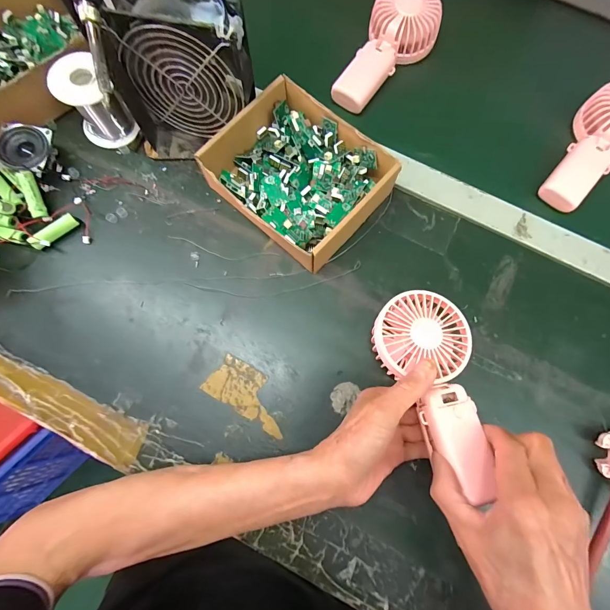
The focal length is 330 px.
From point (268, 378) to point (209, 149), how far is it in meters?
0.238

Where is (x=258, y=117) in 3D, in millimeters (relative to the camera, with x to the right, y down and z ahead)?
(-50, -203, 367)

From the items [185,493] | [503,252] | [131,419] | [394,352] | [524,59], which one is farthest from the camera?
[524,59]

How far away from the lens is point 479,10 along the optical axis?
23.98 inches

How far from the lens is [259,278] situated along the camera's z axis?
1.171ft

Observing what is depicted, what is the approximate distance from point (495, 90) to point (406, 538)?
80.7 cm

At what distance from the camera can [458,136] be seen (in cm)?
72.5

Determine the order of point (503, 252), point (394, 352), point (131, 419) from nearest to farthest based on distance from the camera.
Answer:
point (394, 352) → point (131, 419) → point (503, 252)

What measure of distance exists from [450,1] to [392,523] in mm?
845

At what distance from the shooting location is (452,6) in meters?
0.613

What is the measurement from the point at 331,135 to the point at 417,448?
13.08 inches

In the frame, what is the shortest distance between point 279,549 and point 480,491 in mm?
184

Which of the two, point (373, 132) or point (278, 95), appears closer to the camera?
point (278, 95)

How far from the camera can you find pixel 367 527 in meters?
0.297

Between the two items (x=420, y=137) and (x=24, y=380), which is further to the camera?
(x=420, y=137)

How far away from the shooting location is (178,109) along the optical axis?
0.365 meters

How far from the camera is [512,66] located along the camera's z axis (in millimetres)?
636

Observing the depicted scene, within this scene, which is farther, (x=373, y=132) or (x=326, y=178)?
(x=373, y=132)

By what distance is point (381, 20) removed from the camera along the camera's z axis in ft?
1.374

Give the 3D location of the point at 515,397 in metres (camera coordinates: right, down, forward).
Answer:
(0.217, 0.096, 0.324)

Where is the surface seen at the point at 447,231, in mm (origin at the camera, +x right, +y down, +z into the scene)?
(163, -82, 369)

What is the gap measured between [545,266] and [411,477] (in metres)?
0.270

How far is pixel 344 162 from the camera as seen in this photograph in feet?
1.217
